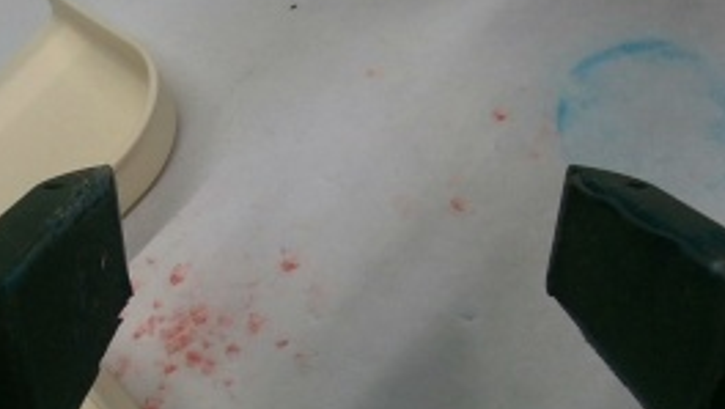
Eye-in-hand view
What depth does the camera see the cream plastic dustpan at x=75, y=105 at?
Approximately 20.3 cm.
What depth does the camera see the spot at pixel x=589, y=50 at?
Approximately 17.1 cm.
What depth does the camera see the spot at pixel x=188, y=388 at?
Approximately 14.3 cm.
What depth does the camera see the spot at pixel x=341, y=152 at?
Approximately 17.1 cm.
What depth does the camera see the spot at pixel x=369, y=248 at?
Approximately 15.4 cm.
